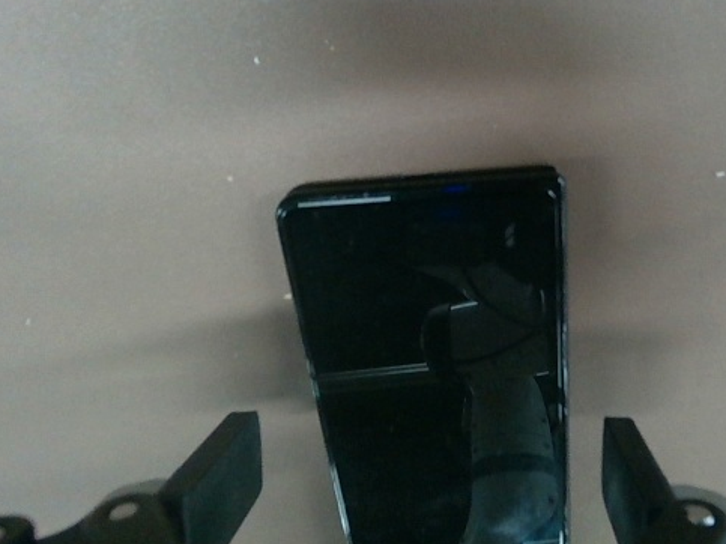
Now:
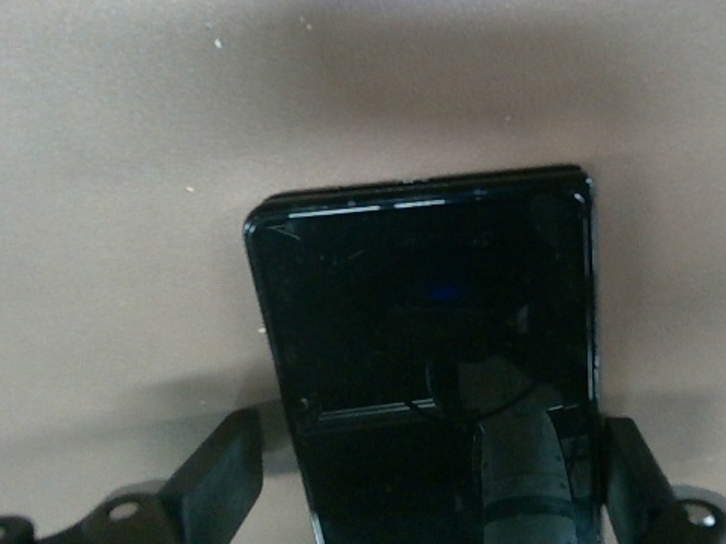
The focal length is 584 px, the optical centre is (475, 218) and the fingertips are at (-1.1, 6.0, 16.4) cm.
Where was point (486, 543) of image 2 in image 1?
[474, 494]
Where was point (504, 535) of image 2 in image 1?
[491, 490]
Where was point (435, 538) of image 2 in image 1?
[430, 472]
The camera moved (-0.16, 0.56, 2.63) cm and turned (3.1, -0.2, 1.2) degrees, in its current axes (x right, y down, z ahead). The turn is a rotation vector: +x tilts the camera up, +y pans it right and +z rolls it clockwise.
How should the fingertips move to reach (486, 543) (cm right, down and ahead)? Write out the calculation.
In image 1: (474, 494)
Lens distortion: small
Without the rotation = (474, 494) rotated by (-3.1, 0.2, -1.2) degrees = (482, 534)
Disparity in y = 534 − 543 = -9 px, too small to triangulate
Estimated depth ≈ 14.5 cm
Right of the camera = (x − centre x) × depth ÷ focal length = (486 − 475) × 14.5 ÷ 584 = 0.3 cm
Down from the camera = (y − centre y) × depth ÷ focal length = (543 − 218) × 14.5 ÷ 584 = 8.1 cm
Offset = (right, down, depth) − fingertips = (0.3, 8.1, 14.5) − (-1.1, 6.0, 16.4) = (1.4, 2.1, -1.9) cm
If I closed now, would that point be between the fingertips? no
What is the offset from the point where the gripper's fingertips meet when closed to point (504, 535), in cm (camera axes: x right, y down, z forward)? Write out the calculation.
In image 1: (491, 490)
Lens distortion: small
Without the rotation = (491, 490) rotated by (-3.1, 0.2, -1.2) degrees = (500, 529)
Disparity in y = 529 − 535 = -6 px, too small to triangulate
Estimated depth ≈ 14.4 cm
Right of the camera = (x − centre x) × depth ÷ focal length = (504 − 475) × 14.4 ÷ 584 = 0.7 cm
Down from the camera = (y − centre y) × depth ÷ focal length = (535 − 218) × 14.4 ÷ 584 = 7.8 cm
Offset = (right, down, depth) − fingertips = (0.7, 7.8, 14.4) − (-1.1, 6.0, 16.4) = (1.8, 1.8, -2.0) cm
If I closed now, would that point be between the fingertips? maybe
